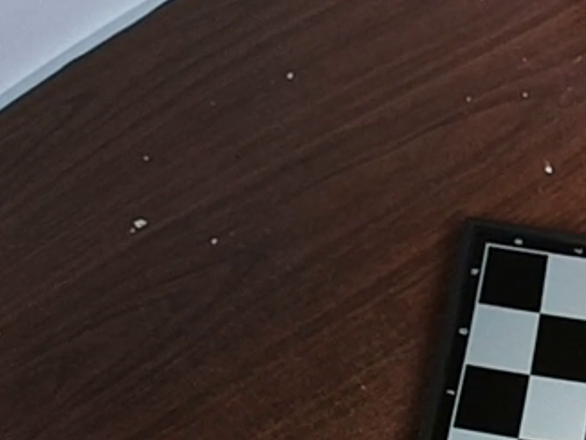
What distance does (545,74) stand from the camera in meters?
0.351

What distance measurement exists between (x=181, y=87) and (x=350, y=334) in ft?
0.708

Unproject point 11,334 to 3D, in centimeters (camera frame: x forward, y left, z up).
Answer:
(37.5, 18.9, -7.8)

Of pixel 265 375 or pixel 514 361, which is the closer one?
pixel 514 361

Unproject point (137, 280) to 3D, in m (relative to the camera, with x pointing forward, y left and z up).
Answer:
(0.366, 0.096, -0.038)

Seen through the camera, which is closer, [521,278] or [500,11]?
[521,278]

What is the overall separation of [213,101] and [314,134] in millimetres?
80

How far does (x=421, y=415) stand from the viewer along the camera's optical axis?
0.291 metres

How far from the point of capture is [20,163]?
0.434 metres

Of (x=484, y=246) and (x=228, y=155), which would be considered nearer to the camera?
(x=484, y=246)

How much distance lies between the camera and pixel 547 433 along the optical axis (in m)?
0.256

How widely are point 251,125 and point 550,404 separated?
248 millimetres

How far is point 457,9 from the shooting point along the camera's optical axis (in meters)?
0.390

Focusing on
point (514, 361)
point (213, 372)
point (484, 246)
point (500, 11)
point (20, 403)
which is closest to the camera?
point (514, 361)

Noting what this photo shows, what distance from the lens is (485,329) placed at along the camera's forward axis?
0.284 metres

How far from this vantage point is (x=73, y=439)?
1.097 feet

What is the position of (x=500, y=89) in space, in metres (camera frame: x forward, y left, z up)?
(0.355, -0.128, 0.081)

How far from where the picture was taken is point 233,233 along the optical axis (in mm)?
362

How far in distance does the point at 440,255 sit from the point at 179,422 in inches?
6.76

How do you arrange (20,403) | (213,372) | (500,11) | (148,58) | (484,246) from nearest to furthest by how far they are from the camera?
(484,246)
(213,372)
(20,403)
(500,11)
(148,58)

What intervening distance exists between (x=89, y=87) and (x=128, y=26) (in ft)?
0.204

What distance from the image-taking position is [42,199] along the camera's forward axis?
413 mm
